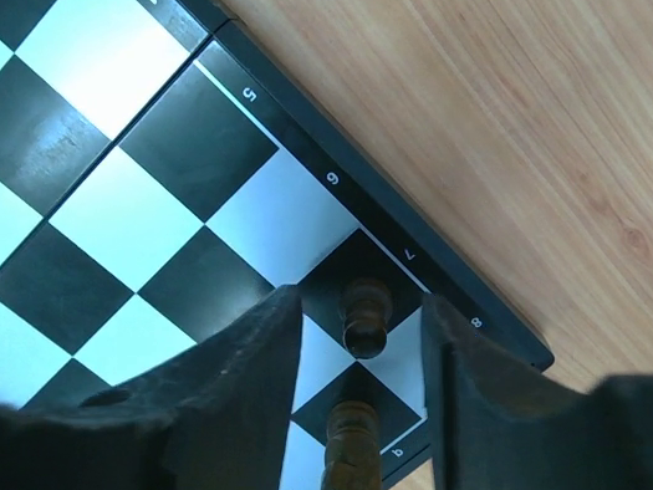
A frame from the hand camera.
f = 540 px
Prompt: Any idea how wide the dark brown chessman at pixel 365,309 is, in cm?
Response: Roughly 1.3 cm.

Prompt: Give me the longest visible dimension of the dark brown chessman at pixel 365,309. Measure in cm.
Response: around 2.3 cm

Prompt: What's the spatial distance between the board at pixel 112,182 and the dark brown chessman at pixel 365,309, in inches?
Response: 3.1 in or so.

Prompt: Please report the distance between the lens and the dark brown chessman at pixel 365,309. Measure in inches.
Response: About 6.2 in.

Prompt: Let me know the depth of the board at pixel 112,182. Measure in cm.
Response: About 14.9 cm from the camera.

